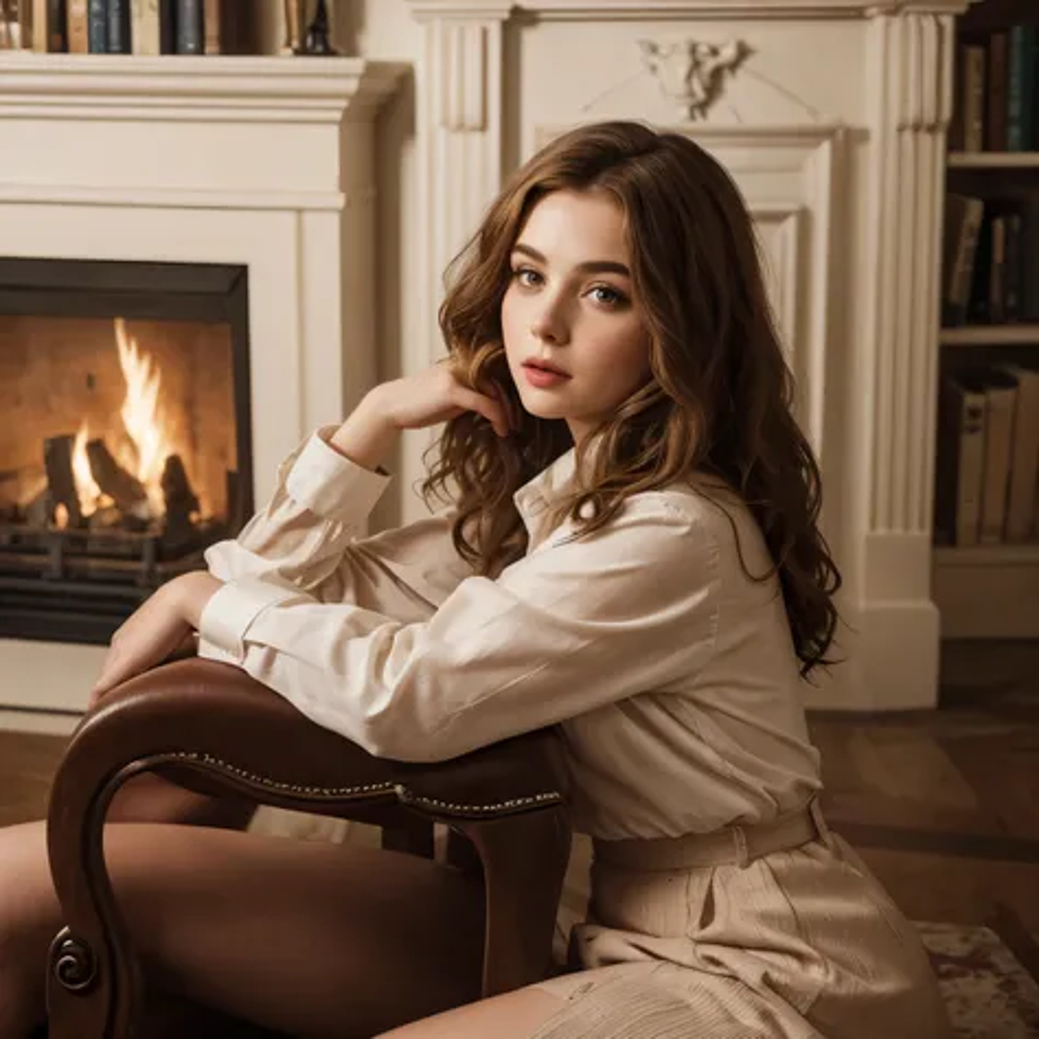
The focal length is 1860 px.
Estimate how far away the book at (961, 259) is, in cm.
359.8
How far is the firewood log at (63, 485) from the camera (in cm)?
353.1
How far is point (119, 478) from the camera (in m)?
3.535
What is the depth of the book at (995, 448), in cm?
380.7
